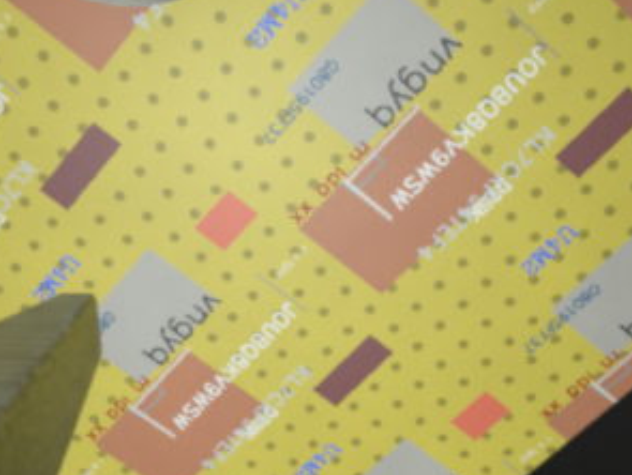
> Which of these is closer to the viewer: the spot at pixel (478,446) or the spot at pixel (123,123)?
The spot at pixel (123,123) is nearer the lens.
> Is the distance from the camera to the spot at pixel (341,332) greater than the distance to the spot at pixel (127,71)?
Yes
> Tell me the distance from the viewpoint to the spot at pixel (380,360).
36 cm from the camera.
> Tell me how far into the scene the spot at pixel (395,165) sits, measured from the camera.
Roughly 32 cm from the viewpoint.
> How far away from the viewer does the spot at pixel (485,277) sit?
Depth: 34 cm.
